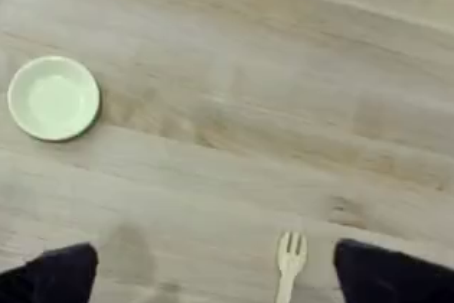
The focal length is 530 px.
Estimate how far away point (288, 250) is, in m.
0.476
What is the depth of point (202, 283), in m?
0.464
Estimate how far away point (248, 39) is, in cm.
51.6
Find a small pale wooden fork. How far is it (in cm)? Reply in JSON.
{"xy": [293, 244], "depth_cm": 47.8}
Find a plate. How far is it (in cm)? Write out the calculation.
Location: (52, 95)
Edges: (7, 98), (100, 98)
Apparent span = 100 - 7 = 93 px
True span ≈ 8.0 cm
Distance from the camera = focal length * true span / apparent span = 530 * 8.0 / 93 = 45.6 cm
